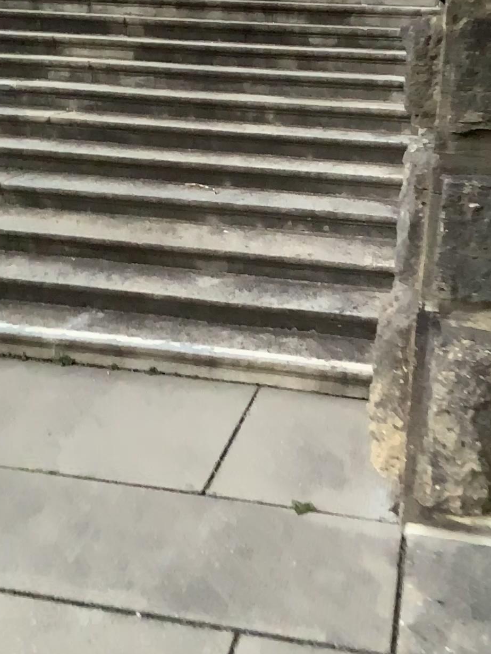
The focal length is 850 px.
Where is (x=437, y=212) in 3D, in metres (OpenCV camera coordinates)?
(0.55, -0.33, 2.36)

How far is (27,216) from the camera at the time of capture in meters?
4.54

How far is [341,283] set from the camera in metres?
4.08

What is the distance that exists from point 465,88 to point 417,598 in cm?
139

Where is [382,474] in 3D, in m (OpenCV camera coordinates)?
(0.48, 0.52, 2.98)

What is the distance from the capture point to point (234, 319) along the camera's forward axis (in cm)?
400

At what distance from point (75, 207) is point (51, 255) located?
0.37 meters

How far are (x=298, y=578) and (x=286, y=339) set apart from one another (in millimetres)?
1537

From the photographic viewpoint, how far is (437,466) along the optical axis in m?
2.51

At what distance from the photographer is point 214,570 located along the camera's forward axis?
247 centimetres

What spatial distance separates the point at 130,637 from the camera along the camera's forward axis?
2.20 m

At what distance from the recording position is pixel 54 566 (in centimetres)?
246

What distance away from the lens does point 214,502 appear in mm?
2811

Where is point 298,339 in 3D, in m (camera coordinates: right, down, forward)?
(0.24, 0.06, 3.83)

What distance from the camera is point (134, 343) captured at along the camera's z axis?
385cm

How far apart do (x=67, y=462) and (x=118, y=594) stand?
770mm
